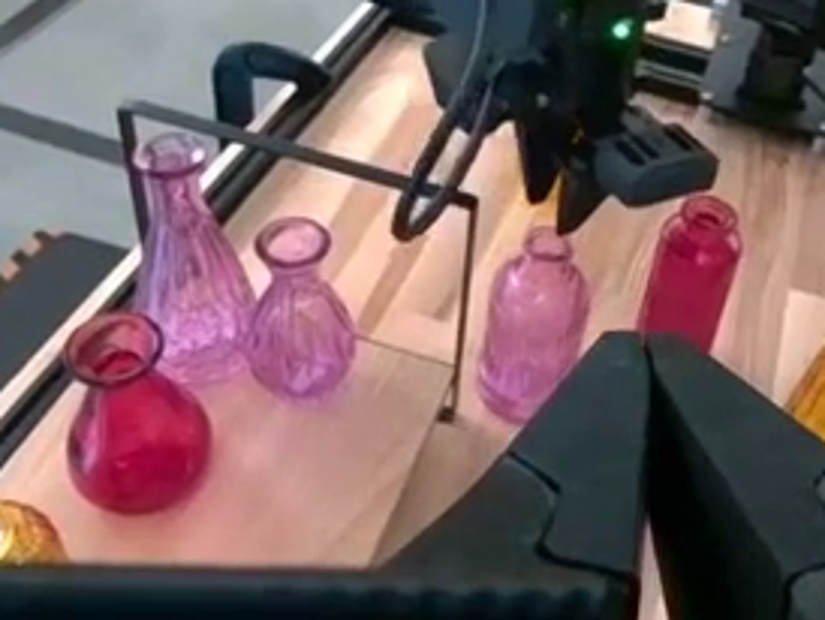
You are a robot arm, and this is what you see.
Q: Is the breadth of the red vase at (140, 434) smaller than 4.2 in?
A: yes
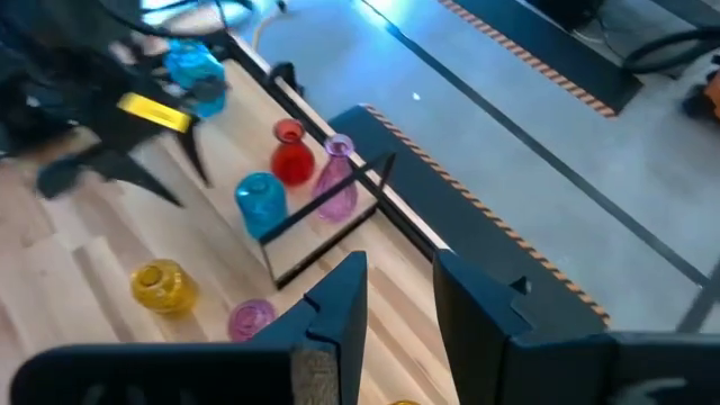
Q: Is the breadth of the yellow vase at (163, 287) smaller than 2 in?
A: no
